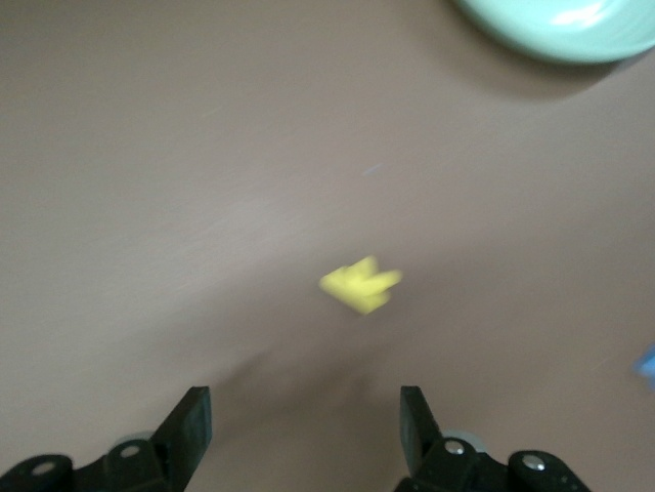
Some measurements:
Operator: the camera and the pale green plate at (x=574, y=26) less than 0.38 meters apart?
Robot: yep
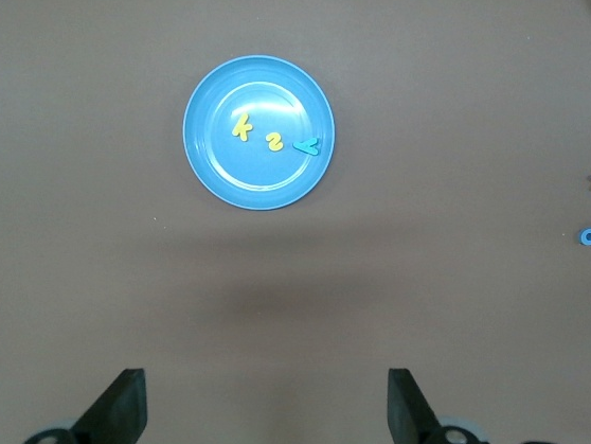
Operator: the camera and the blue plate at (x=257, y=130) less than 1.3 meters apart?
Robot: yep
